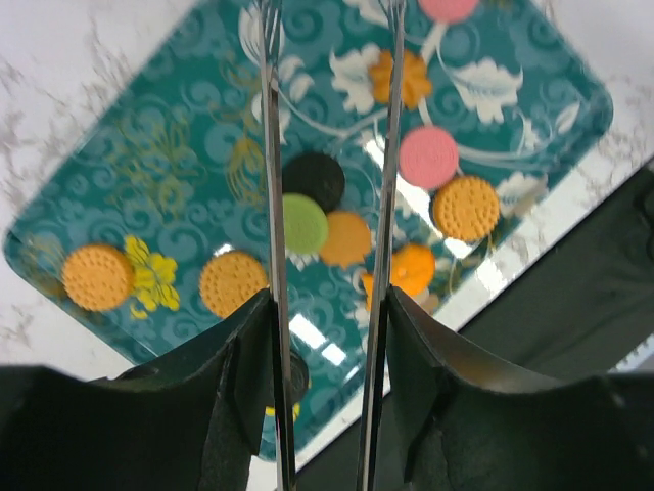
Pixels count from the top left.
How far ahead along the tool axis is the orange cookie at x=96, y=273 from the TCP? Give it in millimeters. Roughly is fine. Number only. 83
What's the distance from the claw tips to the black cookie at x=314, y=176? Give it in millimeters. Roughly is fine. Number only. 145
Tell me whether the orange cookie at x=96, y=273 sits left of the fingers. Answer yes or no. Yes
For alignment with the teal floral tray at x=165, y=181, would you move the gripper left or right? left
If the end effector travels 99 mm straight along where it's pointed, does it stop short of the teal floral tray? Answer yes or no. Yes
